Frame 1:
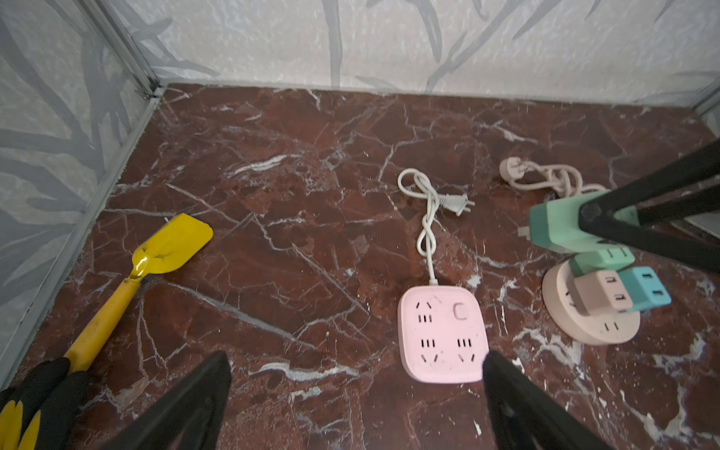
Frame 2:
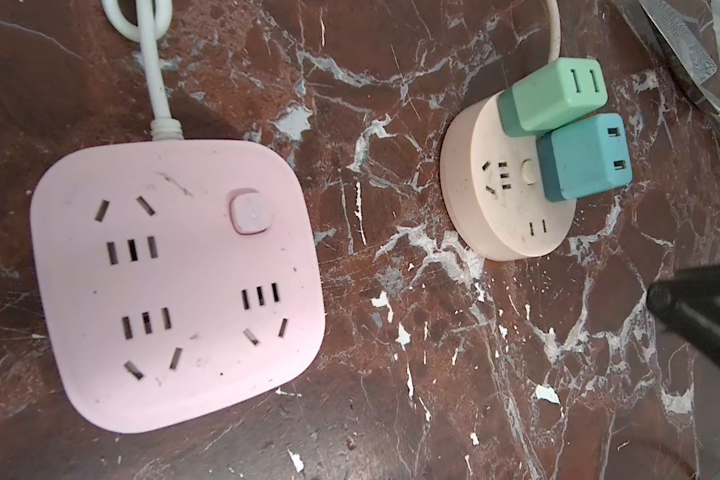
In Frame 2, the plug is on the right.
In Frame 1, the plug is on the right.
